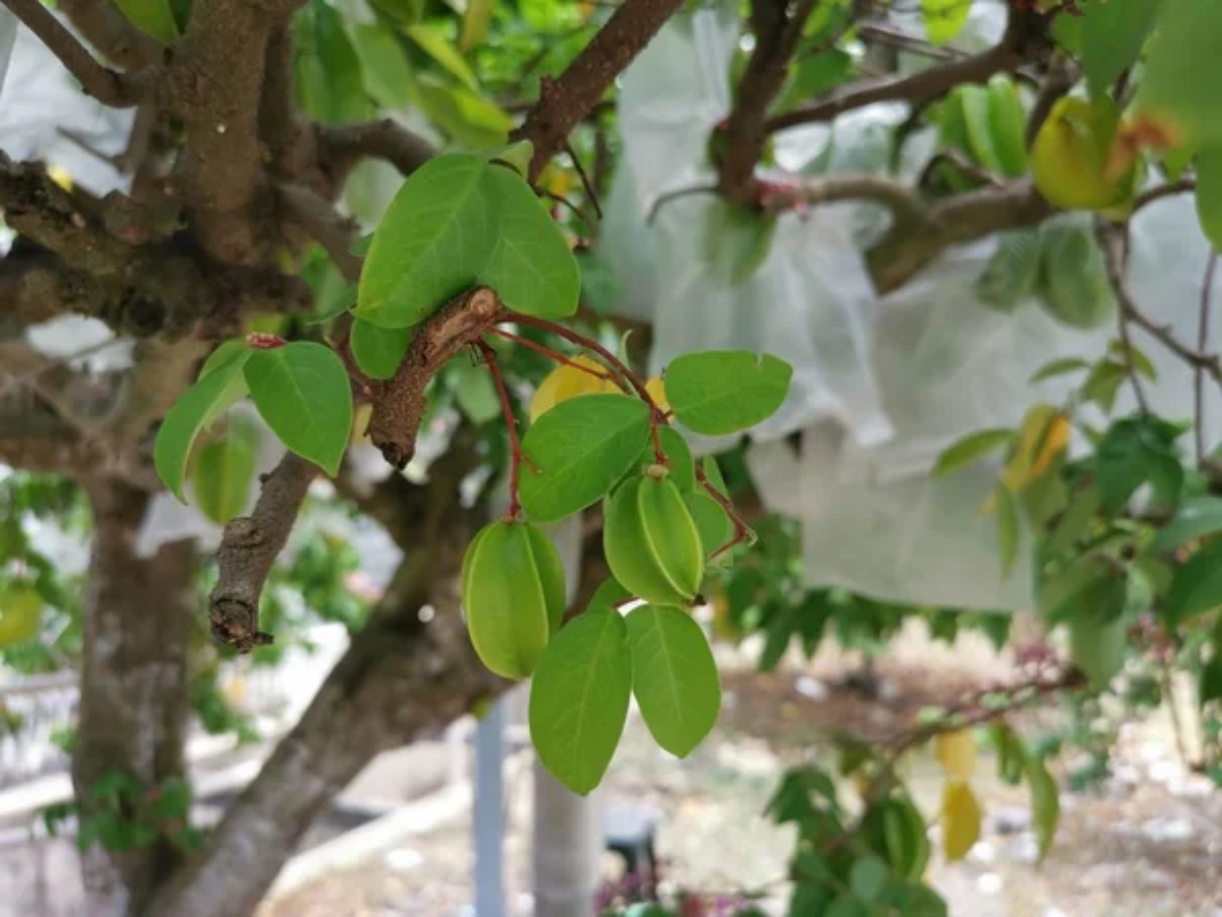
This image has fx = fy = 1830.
<question>Is the thin twig seen at <1200, 349> nearer to the camera than the green leaf seen at <581, 697>, or the other way round?</question>
<answer>the green leaf</answer>
<question>Please report how much more distance separates the camera from the tree branch seen at <255, 553> than from the spot at <1194, 68>.</question>
<answer>5.2 in</answer>
<question>How far is the unripe carambola fruit seen at <512, 596> located from the thin twig seen at <1200, 349>?</question>
<answer>29.3 in</answer>
<question>Estimate depth: the unripe carambola fruit seen at <512, 596>.</question>
<answer>24.4 in</answer>
<question>Say the depth of the spot at <255, 219>.</question>
<answer>36.2 in</answer>
<question>How far away from the viewer does the spot at <899, 390> sit?</question>
<answer>56.9 in</answer>
<question>What's the camera's distance to the spot at <889, 227>?</question>
<answer>56.2 in</answer>
